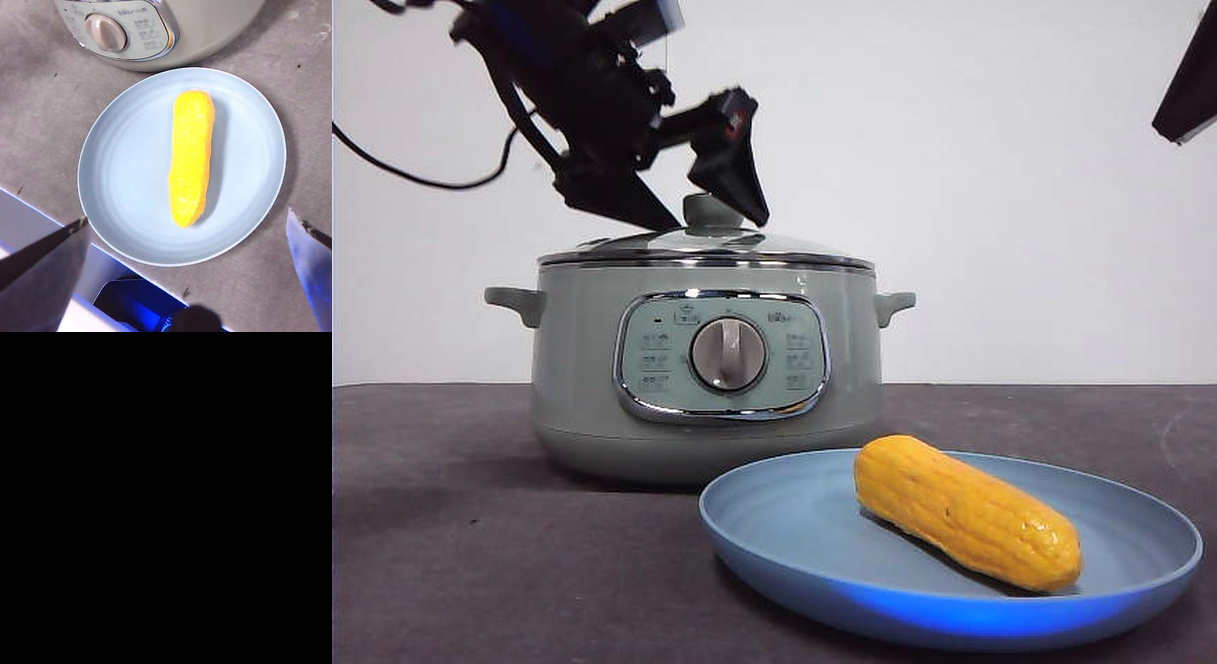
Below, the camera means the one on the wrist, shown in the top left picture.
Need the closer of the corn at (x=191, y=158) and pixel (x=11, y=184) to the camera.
The corn at (x=191, y=158) is closer to the camera.
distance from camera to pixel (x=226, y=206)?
Estimated at 278 mm.
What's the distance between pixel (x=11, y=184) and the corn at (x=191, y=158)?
221 mm or so.
